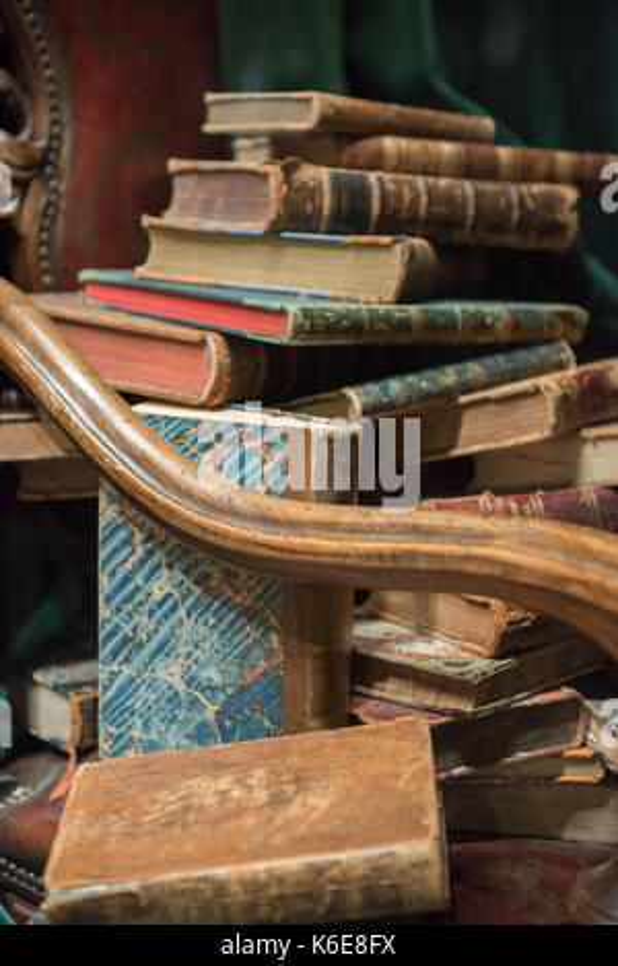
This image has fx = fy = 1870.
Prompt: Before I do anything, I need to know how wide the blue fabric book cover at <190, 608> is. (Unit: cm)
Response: Edge to edge, the blue fabric book cover at <190, 608> spans 13.2 cm.

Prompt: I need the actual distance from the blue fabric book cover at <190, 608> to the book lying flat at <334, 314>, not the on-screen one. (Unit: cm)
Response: The Euclidean distance from the blue fabric book cover at <190, 608> to the book lying flat at <334, 314> measures 16.5 cm.

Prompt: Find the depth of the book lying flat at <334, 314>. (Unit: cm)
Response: Relative to the camera, the book lying flat at <334, 314> sits at a depth of 93.6 cm.

